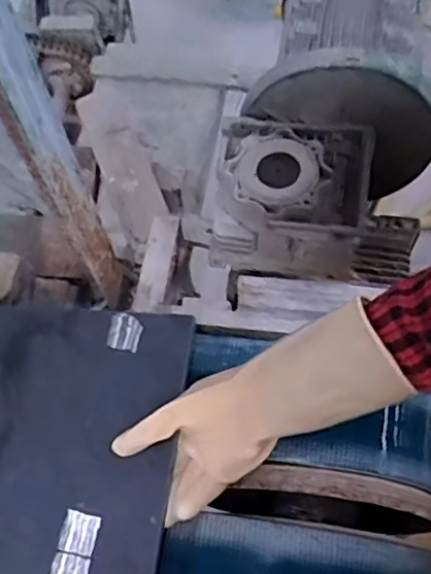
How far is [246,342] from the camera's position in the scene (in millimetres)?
598

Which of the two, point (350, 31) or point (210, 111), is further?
point (210, 111)

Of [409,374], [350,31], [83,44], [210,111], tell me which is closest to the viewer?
[409,374]

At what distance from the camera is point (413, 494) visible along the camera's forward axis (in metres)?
0.563

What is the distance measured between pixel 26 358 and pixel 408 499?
0.378 meters

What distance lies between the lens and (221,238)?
0.613 meters

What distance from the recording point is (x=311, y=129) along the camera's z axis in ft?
2.034

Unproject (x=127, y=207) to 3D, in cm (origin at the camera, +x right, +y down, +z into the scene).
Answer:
(-11.7, -10.1, 83.1)

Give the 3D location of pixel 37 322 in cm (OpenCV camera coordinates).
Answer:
(-17.1, 3.4, 58.6)

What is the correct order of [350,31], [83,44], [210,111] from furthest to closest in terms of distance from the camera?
[83,44]
[210,111]
[350,31]

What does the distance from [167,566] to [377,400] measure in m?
0.230

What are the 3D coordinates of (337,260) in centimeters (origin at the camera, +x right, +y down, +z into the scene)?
(11.4, -2.3, 59.9)

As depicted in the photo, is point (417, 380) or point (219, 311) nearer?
point (417, 380)

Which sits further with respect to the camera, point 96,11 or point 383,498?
point 96,11

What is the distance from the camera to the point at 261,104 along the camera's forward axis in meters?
0.629

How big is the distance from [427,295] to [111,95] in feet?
2.620

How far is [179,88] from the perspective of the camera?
1141 millimetres

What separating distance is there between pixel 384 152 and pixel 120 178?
14.08 inches

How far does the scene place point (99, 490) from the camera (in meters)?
0.498

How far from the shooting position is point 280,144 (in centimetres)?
61.2

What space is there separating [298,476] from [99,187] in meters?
0.514

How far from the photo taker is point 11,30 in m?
0.405

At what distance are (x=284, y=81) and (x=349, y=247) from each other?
16.5 centimetres
